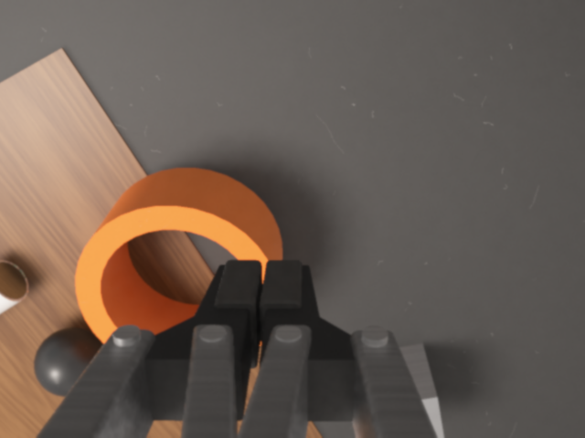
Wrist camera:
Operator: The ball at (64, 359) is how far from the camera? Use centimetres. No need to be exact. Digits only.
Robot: 33
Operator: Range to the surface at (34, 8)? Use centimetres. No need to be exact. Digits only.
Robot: 28
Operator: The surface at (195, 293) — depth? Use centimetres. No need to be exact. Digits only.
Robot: 35
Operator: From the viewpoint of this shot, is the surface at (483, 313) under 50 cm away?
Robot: yep
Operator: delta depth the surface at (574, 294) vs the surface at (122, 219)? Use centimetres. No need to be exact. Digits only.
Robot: 7
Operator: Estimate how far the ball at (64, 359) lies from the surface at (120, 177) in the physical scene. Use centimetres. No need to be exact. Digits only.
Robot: 11
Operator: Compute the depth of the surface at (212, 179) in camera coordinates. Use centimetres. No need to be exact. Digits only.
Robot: 31
